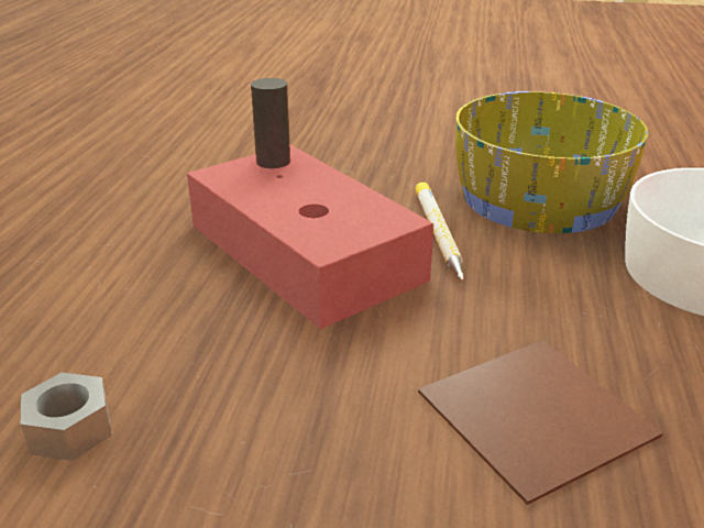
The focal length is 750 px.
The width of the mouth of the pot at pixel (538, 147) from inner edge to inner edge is 116 millimetres.
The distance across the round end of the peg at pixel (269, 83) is 22 millimetres.
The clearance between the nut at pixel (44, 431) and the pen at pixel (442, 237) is 193 millimetres.
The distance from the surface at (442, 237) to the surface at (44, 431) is 242 millimetres.
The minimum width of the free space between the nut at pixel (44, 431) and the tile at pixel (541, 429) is 133 millimetres.
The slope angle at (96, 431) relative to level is 90°.
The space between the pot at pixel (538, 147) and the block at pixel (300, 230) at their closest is 71 millimetres.
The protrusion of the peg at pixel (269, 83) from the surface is 50 millimetres.
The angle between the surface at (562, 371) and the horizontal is 0°.
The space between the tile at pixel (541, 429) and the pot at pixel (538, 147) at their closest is 111 millimetres.
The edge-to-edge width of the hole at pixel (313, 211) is 17 millimetres.
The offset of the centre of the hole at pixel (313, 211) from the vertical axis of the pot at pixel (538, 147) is 174 millimetres.
